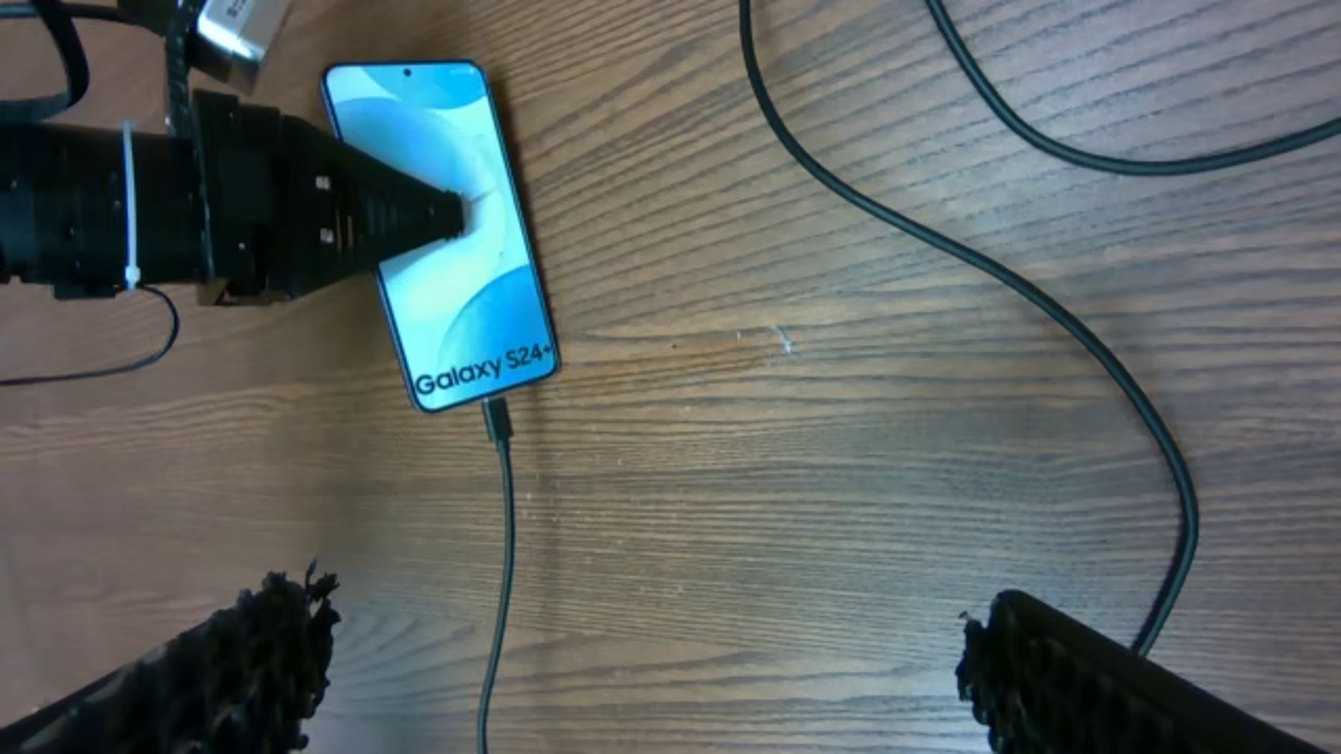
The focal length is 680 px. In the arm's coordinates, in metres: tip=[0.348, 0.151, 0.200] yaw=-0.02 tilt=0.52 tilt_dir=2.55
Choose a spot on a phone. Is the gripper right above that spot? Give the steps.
Phone: pixel (491, 285)
Where the gripper would land: (886, 388)
Error right in the image ~ -0.182 m
Error up in the image ~ 0.040 m
Image right, in the arm's axes = (cos(yaw), sin(yaw)) = (cos(-0.02), sin(-0.02)) = (1.000, -0.020)
Image up, in the arm's axes = (-sin(yaw), cos(yaw)) = (0.020, 1.000)
Move = error right * image right + error up * image up = -0.182 * (1.000, -0.020) + 0.040 * (0.020, 1.000) = (-0.181, 0.044) m
New position = tip + move = (0.348, 0.151) + (-0.181, 0.044) = (0.167, 0.195) m
Length of the move = sqrt((-0.181)**2 + 0.044**2) = 0.186 m
Lined up (within 0.02 m)? 0.186 >= 0.02, so no
